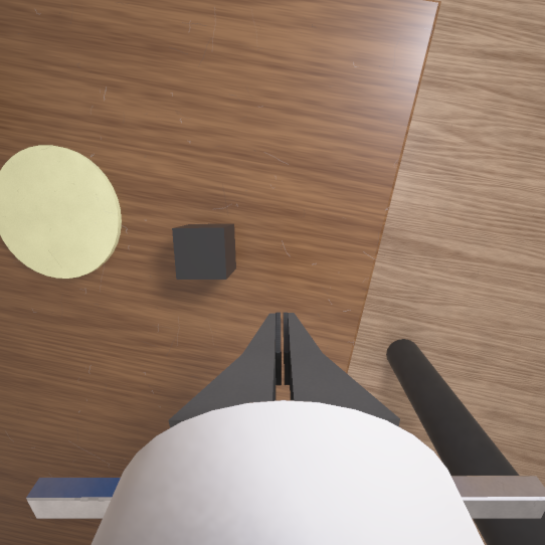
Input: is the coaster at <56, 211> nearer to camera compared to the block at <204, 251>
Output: nope
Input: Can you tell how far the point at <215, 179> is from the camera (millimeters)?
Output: 214 millimeters
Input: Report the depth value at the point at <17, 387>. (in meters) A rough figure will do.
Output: 0.26 meters
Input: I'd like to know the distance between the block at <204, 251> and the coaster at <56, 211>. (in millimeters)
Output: 114 millimeters
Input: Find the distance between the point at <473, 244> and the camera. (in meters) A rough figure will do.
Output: 0.84 meters
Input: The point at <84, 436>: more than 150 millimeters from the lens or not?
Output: yep
